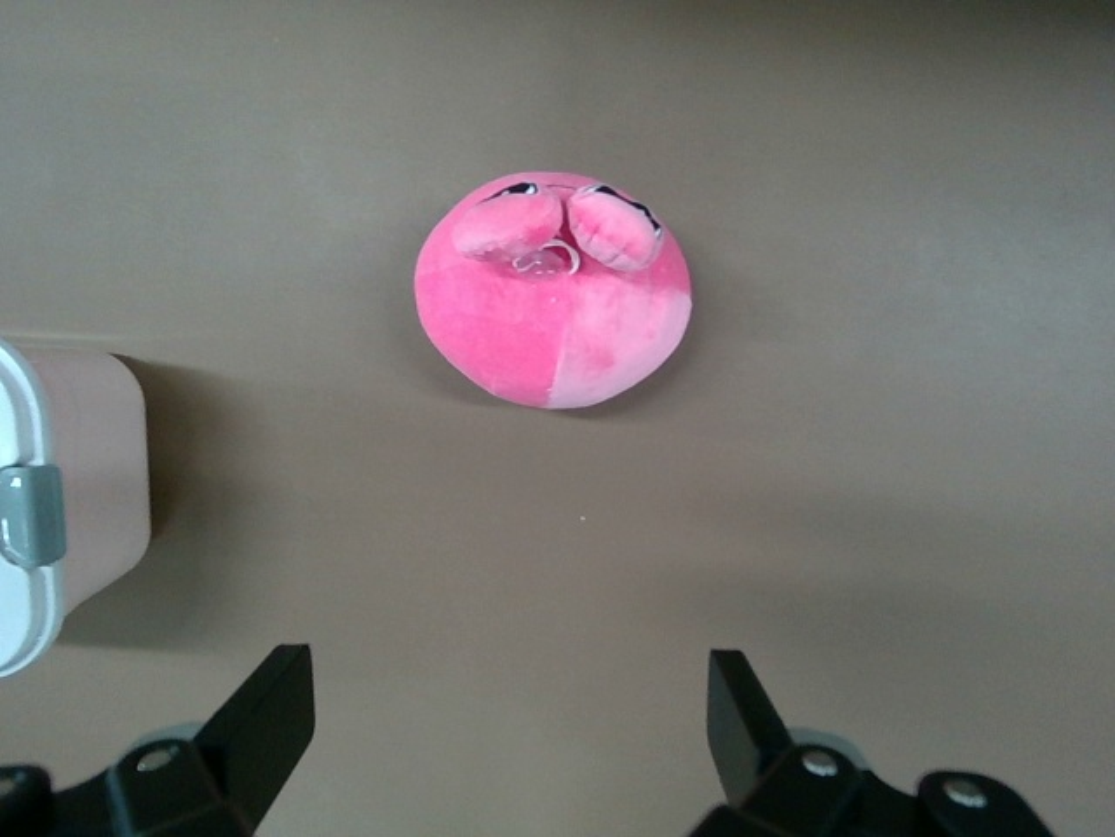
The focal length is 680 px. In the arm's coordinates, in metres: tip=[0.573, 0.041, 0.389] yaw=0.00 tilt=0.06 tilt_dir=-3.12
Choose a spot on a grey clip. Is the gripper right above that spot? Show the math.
Grey clip: pixel (32, 515)
Going straight down, the gripper lands at: (572, 438)
Offset right in the picture ≈ -0.332 m
Offset up in the picture ≈ -0.025 m
Picture right, in the arm's axes = (cos(yaw), sin(yaw)) = (cos(0.00), sin(0.00)) = (1.000, 0.000)
Picture up, in the arm's axes = (-sin(yaw), cos(yaw)) = (0.000, 1.000)
Move = offset right · picture right + offset up · picture up = -0.332 · (1.000, 0.000) + (-0.025) · (0.000, 1.000) = (-0.332, -0.025) m
New position = tip + move = (0.573, 0.041) + (-0.332, -0.025) = (0.241, 0.016) m
Distance to move = √((-0.332)² + (-0.025)²) = 0.333 m
Lined up (within 0.02 m)? 0.333 ≥ 0.02, so no
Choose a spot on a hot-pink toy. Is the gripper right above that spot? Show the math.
Hot-pink toy: pixel (551, 283)
Going straight down, the gripper lands at: (572, 438)
Offset right in the picture ≈ -0.007 m
Offset up in the picture ≈ 0.113 m
Picture right, in the arm's axes = (cos(yaw), sin(yaw)) = (cos(0.00), sin(0.00)) = (1.000, 0.000)
Picture up, in the arm's axes = (-sin(yaw), cos(yaw)) = (0.000, 1.000)
Move = offset right · picture right + offset up · picture up = -0.007 · (1.000, 0.000) + 0.113 · (0.000, 1.000) = (-0.007, 0.113) m
New position = tip + move = (0.573, 0.041) + (-0.007, 0.113) = (0.566, 0.154) m
Distance to move = √((-0.007)² + 0.113²) = 0.113 m
Lined up (within 0.02 m)? 0.113 ≥ 0.02, so no
